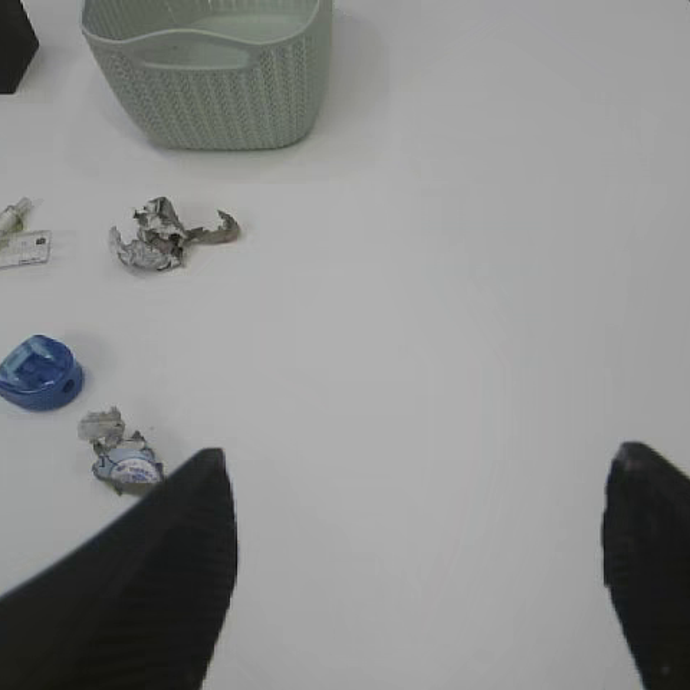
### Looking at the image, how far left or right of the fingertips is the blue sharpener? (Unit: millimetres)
Best guess: 193 mm to the left.

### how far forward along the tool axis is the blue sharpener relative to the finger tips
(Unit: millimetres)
Approximately 231 mm.

